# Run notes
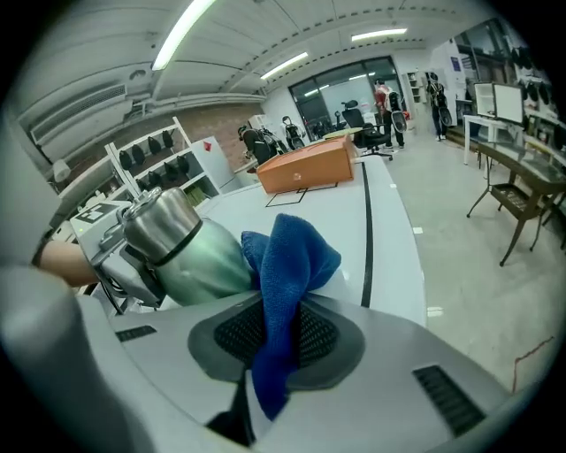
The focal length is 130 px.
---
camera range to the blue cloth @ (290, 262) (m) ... 0.086
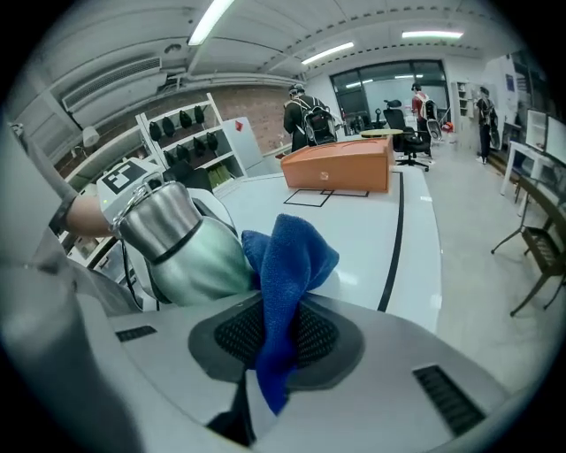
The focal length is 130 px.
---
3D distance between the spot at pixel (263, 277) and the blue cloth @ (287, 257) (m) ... 0.021
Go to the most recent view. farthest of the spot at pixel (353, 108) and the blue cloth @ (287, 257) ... spot at pixel (353, 108)
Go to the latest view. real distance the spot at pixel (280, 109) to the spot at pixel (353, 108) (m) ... 2.284
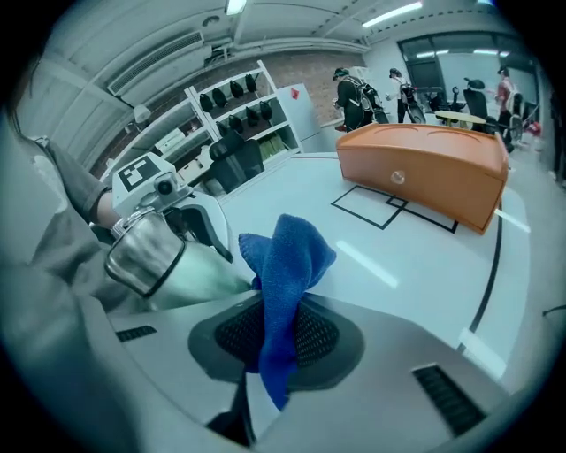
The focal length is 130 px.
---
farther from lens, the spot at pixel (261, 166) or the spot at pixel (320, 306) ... spot at pixel (261, 166)
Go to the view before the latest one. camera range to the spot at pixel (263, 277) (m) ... 0.086
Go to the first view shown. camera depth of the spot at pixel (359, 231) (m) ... 0.154
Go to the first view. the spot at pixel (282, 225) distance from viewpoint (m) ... 0.093
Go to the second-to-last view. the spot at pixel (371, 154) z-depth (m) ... 0.177
